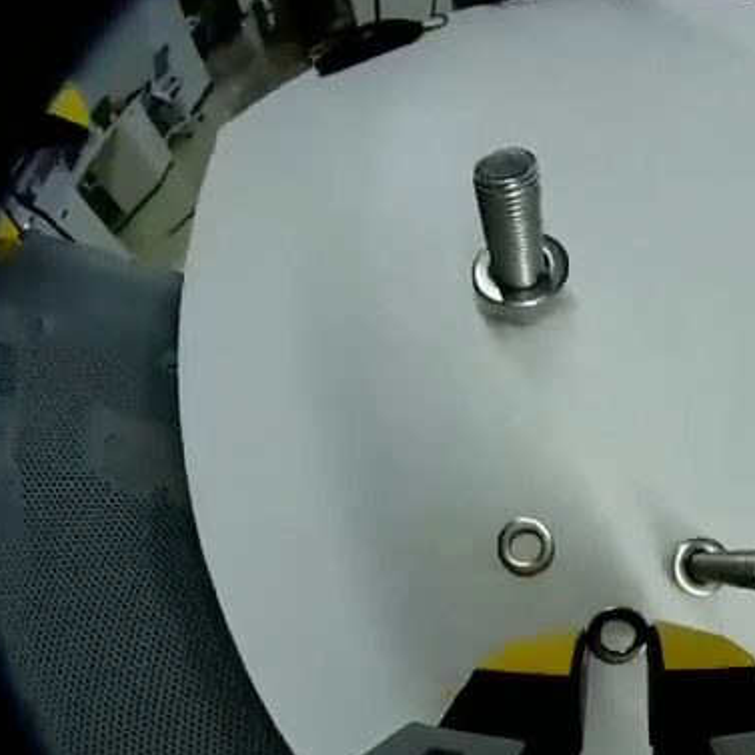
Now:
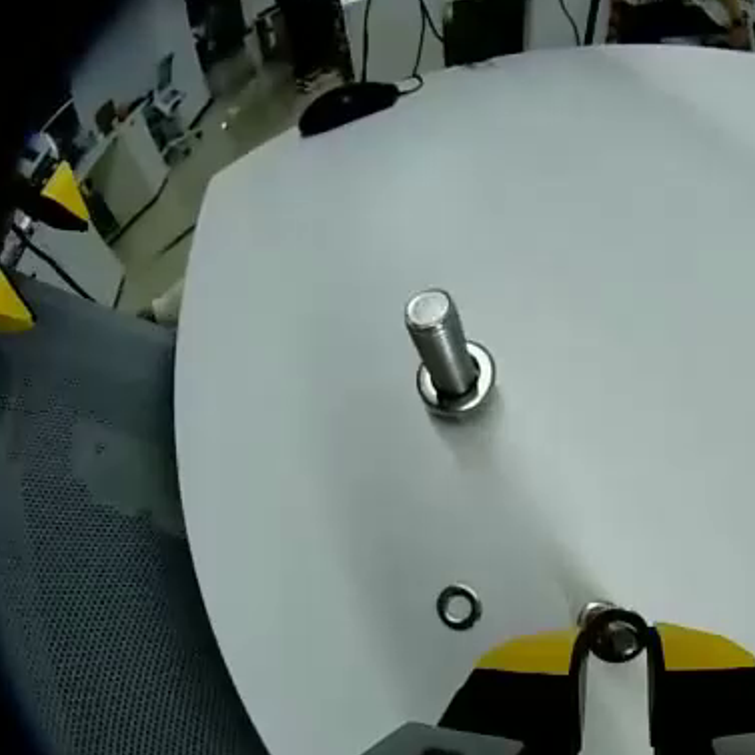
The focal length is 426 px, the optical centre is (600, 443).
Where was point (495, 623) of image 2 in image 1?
[564, 574]
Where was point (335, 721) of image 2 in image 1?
[362, 703]
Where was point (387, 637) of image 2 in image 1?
[430, 593]
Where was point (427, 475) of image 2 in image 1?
[482, 388]
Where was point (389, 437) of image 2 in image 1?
[433, 346]
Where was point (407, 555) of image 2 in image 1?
[457, 487]
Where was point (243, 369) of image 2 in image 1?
[256, 292]
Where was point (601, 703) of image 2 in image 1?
hidden
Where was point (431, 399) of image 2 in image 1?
[490, 295]
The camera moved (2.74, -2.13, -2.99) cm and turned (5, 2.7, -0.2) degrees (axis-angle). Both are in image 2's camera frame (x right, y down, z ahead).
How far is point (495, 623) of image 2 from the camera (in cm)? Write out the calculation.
Match in image 1: (564, 574)
Lens distortion: too large to triangulate
Depth by eye ≈ 16.0 cm
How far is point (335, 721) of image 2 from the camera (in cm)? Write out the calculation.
Match in image 1: (362, 703)
Lens distortion: too large to triangulate
Depth by eye ≈ 13.2 cm
